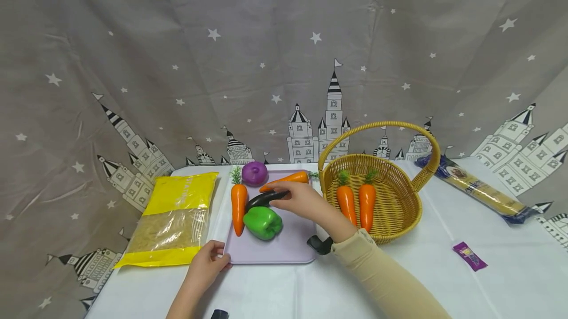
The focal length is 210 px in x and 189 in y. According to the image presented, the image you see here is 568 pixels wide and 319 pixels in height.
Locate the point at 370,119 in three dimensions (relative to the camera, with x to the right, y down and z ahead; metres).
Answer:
(0.218, -0.126, 0.605)

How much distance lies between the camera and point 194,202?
0.56 meters

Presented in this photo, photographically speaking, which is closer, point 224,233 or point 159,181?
point 224,233

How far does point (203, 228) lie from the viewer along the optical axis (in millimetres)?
522

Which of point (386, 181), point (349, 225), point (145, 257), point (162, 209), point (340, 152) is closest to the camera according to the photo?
point (349, 225)

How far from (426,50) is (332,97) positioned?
0.733 ft

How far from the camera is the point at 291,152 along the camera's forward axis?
0.68 meters

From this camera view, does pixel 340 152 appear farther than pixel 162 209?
Yes

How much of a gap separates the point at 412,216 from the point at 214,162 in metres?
0.60

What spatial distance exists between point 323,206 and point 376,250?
0.368ft

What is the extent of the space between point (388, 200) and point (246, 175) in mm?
401

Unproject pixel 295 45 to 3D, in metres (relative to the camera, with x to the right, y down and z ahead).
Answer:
(0.004, -0.282, 0.475)

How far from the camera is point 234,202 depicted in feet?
1.84

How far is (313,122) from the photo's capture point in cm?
61.1

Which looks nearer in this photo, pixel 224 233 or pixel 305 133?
pixel 224 233

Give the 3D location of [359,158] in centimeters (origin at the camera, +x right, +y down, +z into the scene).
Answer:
(19.6, -0.4, 63.2)

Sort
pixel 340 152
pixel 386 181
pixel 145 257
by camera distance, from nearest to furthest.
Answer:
pixel 145 257 < pixel 386 181 < pixel 340 152

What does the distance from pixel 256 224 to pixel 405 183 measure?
39.2cm

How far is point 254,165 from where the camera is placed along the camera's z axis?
0.63 metres

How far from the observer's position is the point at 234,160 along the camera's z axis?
0.72 meters

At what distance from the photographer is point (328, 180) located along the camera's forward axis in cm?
60.8

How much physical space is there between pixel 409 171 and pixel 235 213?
0.54 m

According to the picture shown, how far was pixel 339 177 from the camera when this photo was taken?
2.099ft
